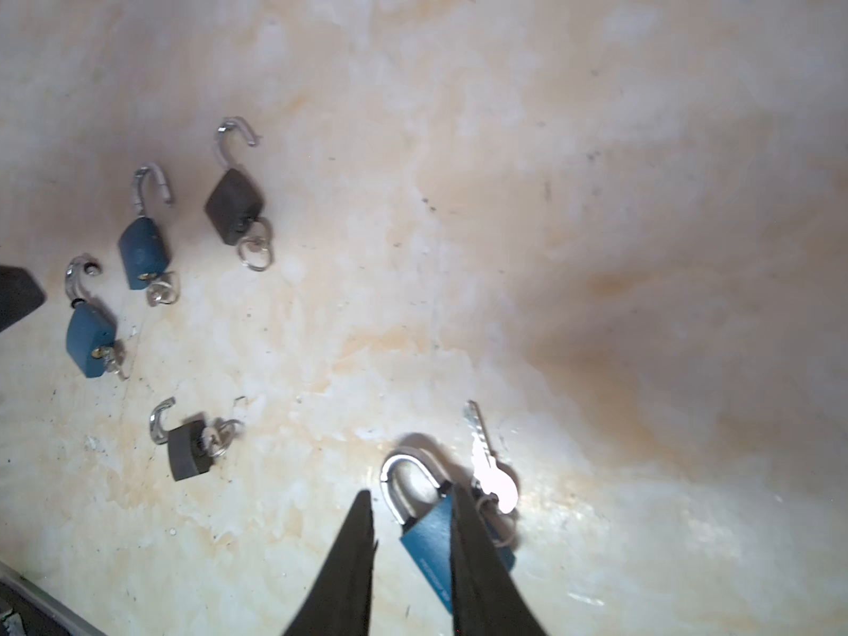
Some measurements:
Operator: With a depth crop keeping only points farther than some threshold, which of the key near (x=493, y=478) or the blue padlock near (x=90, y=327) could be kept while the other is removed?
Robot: The blue padlock.
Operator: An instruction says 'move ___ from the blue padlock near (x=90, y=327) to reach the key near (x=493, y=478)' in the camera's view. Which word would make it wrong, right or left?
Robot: Left.
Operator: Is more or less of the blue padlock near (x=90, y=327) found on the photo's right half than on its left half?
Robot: Less.
